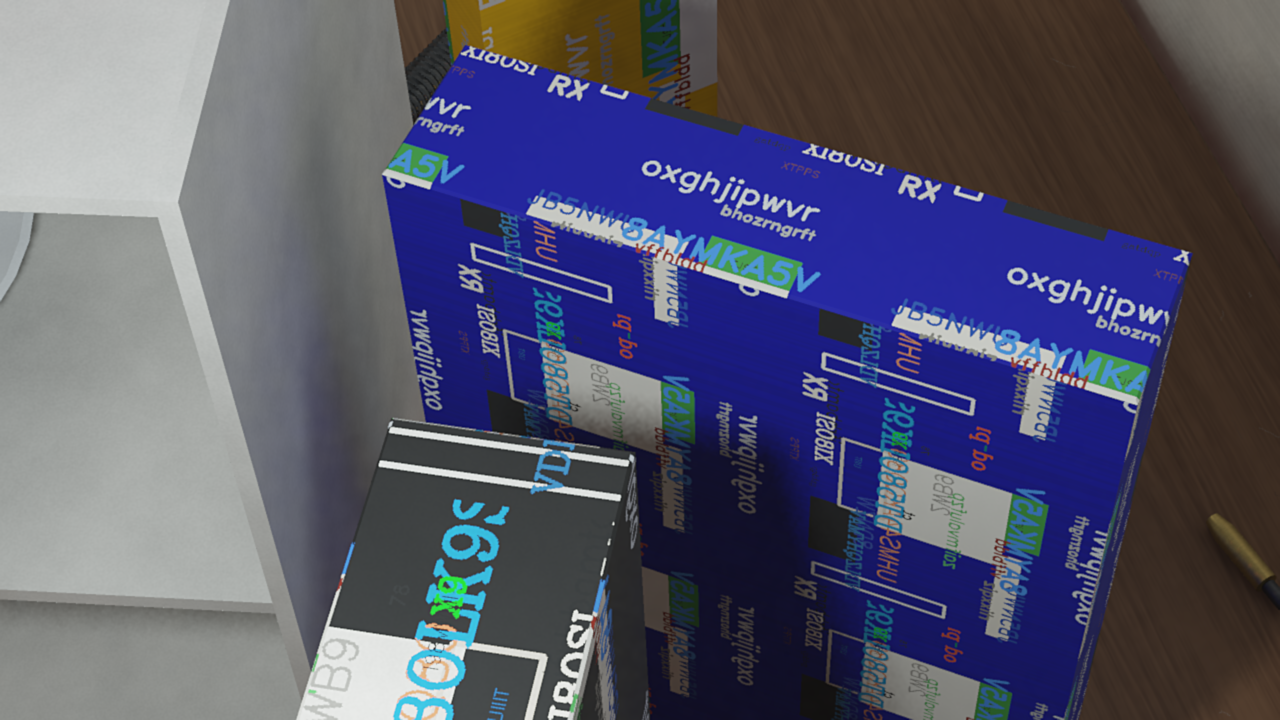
<question>Quick one: how much further out is the plug at pixel 1244,557 than the box at pixel 794,390? I need it in m. Digits only.</question>
<answer>0.221</answer>
<question>How far away from the viewer does point 639,384 sit? I need it in m. Digits only.</question>
<answer>0.646</answer>
<question>Can you tell how far point 823,317 is from the camera? I need it in m. Digits only.</question>
<answer>0.590</answer>
<question>Figure out whether point 1167,67 or point 725,656 is nearer the camera.</question>
<answer>point 725,656</answer>
<question>closer to camera: point 248,650 or point 974,192?</question>
<answer>point 974,192</answer>
